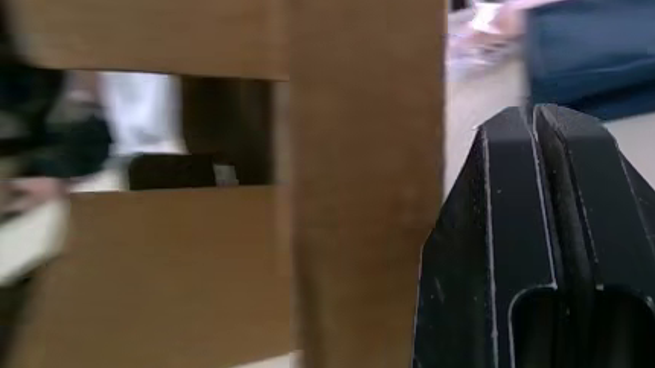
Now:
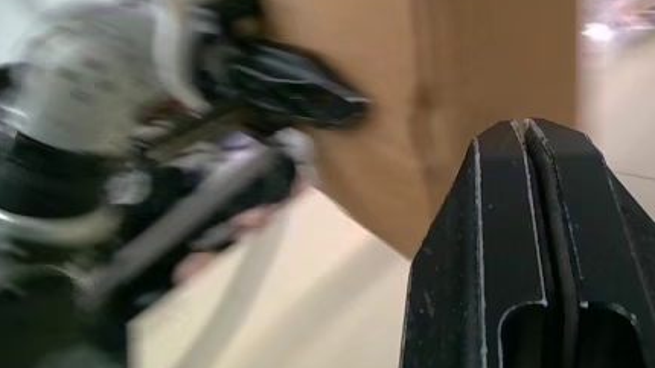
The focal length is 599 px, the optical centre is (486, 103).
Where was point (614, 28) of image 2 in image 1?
[458, 57]
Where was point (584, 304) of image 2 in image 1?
on the gripper
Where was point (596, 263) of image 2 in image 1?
on the gripper
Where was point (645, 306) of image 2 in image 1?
on the gripper
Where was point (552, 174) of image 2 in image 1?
on the gripper
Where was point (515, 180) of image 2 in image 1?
on the gripper
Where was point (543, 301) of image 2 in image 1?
on the gripper
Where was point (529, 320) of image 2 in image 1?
on the gripper
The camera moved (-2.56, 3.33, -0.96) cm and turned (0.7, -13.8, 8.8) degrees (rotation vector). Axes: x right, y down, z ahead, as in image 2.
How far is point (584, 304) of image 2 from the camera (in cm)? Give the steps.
In image 1: it moves with the camera, so can't triangulate
Depth ≈ 5.9 cm
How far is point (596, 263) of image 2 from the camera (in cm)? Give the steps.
In image 1: it moves with the camera, so can't triangulate
Depth ≈ 6.3 cm
